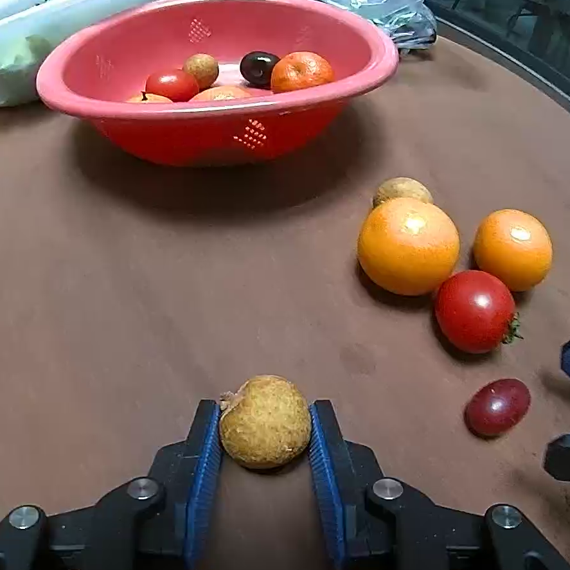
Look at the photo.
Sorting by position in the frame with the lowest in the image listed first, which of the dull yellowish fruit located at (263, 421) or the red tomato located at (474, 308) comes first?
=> The dull yellowish fruit
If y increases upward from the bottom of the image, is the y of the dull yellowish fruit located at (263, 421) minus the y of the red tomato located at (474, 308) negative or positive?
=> Negative
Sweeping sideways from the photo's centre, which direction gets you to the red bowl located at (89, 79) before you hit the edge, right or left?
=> Left
